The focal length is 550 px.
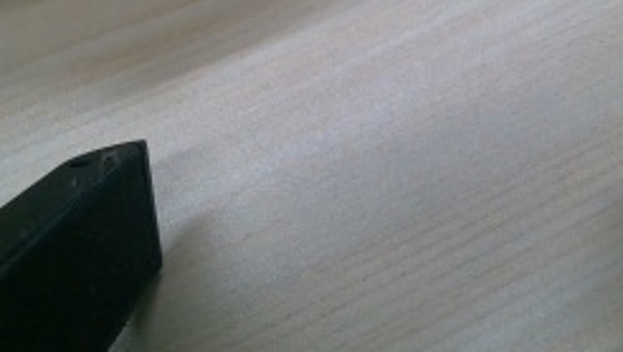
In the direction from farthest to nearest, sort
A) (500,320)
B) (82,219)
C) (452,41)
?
(452,41), (500,320), (82,219)

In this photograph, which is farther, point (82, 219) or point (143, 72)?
point (143, 72)

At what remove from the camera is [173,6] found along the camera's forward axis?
0.128 meters

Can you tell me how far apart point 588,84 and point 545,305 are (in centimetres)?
4.7

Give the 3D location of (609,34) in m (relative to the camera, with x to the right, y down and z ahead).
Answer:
(0.066, -0.031, 0.113)

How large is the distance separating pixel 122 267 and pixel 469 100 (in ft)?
0.236

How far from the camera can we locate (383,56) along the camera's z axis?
0.384 ft

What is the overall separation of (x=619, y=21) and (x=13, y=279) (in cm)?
12.1

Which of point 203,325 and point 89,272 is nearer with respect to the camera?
point 89,272

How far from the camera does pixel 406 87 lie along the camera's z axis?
11.4cm

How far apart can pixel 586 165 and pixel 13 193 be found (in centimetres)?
11.3

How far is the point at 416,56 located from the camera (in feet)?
0.381

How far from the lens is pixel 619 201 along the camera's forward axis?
100 millimetres

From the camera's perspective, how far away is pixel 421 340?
0.096 m

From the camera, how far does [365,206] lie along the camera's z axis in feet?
0.347

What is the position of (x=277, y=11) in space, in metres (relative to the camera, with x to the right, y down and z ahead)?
(-0.008, -0.037, 0.124)

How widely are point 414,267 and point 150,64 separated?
0.071 m

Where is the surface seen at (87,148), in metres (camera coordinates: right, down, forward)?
(-0.045, -0.006, 0.117)

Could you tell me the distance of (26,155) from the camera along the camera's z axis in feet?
0.386

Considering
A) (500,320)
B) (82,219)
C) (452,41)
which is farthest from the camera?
(452,41)

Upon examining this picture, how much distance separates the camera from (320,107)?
4.50 inches

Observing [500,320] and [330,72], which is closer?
[500,320]

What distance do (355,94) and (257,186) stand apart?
0.091 ft
